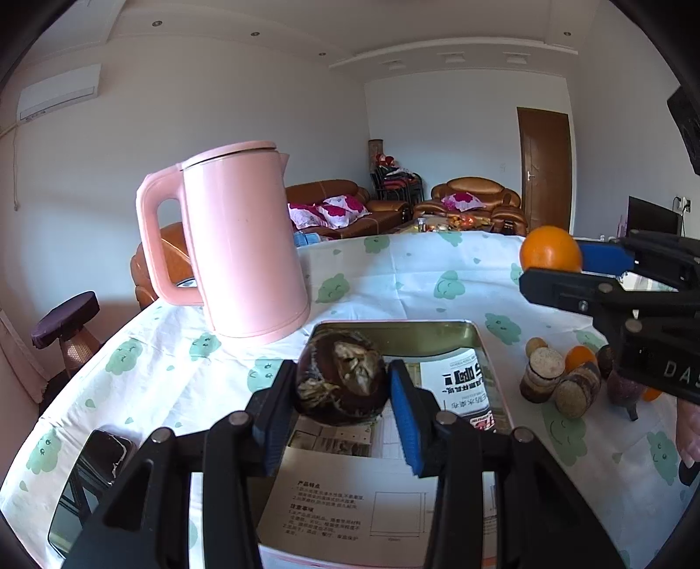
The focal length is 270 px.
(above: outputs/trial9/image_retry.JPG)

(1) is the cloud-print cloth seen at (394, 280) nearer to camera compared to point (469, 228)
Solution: yes
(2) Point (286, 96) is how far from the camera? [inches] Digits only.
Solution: 102.2
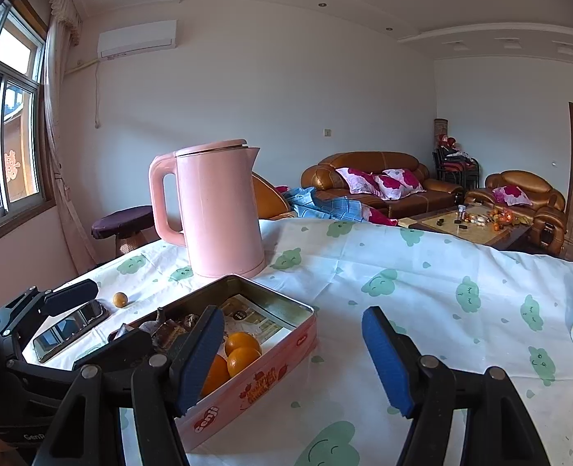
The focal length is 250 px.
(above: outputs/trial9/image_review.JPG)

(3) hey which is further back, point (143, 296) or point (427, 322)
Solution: point (143, 296)
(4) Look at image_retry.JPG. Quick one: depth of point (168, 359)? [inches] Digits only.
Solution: 11.1
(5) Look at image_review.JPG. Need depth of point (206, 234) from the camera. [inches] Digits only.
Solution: 15.5
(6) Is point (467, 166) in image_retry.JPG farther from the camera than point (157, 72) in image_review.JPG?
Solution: yes
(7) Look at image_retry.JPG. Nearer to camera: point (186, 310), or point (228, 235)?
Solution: point (228, 235)
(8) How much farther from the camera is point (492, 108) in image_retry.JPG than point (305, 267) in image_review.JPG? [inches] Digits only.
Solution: 95.1
